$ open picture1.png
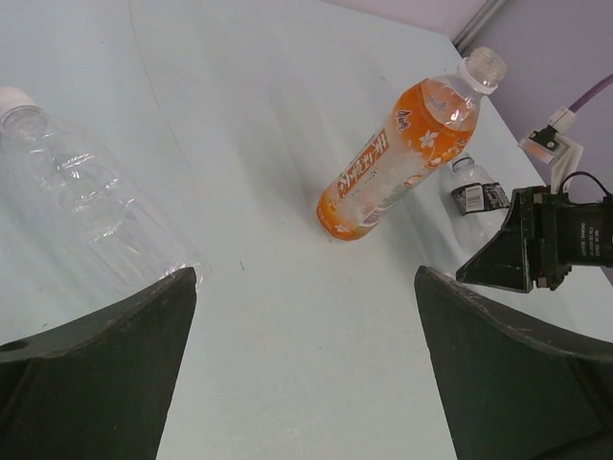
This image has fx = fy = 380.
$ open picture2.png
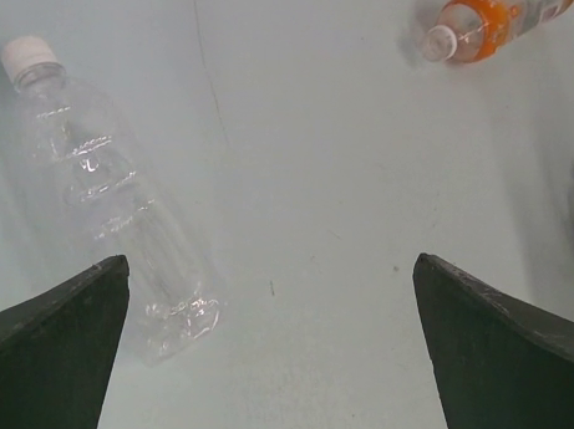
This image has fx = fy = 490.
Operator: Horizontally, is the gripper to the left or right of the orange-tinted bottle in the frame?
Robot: left
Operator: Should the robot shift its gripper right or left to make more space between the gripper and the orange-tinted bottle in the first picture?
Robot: left
